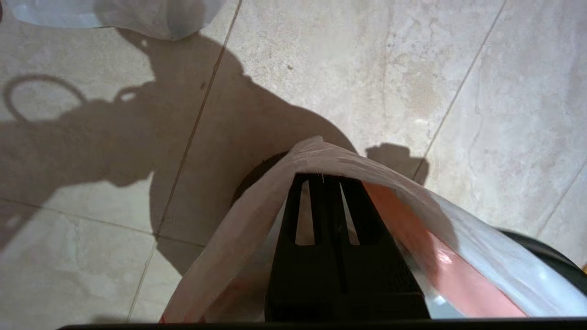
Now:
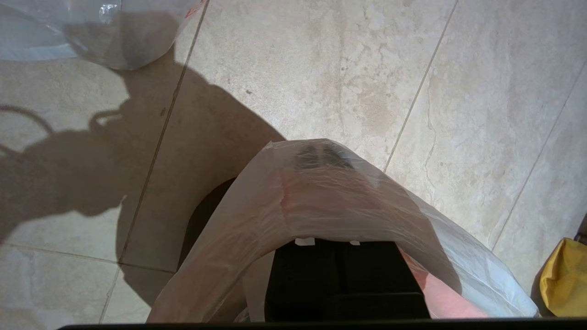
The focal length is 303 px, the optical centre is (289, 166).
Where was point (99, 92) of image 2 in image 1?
[141, 63]
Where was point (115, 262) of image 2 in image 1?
[152, 234]
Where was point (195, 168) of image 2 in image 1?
[232, 144]
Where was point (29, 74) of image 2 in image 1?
[76, 43]
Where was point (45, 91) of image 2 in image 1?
[90, 61]
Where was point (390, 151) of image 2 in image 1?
[433, 135]
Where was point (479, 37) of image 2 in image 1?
[543, 12]
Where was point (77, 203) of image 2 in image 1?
[118, 174]
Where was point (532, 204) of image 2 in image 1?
[581, 199]
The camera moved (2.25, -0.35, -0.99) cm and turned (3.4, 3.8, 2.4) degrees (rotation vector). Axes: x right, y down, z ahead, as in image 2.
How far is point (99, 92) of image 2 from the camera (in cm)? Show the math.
In image 1: (141, 63)
Lens distortion: small
Corrected for the turn = (141, 63) rotated by (-3.4, -3.8, -2.4) degrees = (114, 86)
Disparity in x = 114 − 99 = 15 px
Pixels from centre = 114 − 289 = -175 px
Depth = (focal length × move right − pixels from centre × move ahead) ÷ disparity = (303 × 2.25 − (-175) × (-0.99)) ÷ 15 = (681.75 − 173.25) ÷ 15 = 508.5 ÷ 15 = 33.9 cm
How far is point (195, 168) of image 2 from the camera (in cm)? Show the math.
In image 1: (232, 144)
Lens distortion: small
Corrected for the turn = (232, 144) rotated by (-3.4, -3.8, -2.4) degrees = (211, 165)
Disparity in x = 211 − 195 = 16 px
Pixels from centre = 211 − 289 = -78 px
Depth = (focal length × move right − pixels from centre × move ahead) ÷ disparity = (303 × 2.25 − (-78) × (-0.99)) ÷ 16 = (681.75 − 77.22) ÷ 16 = 604.53 ÷ 16 = 37.8 cm
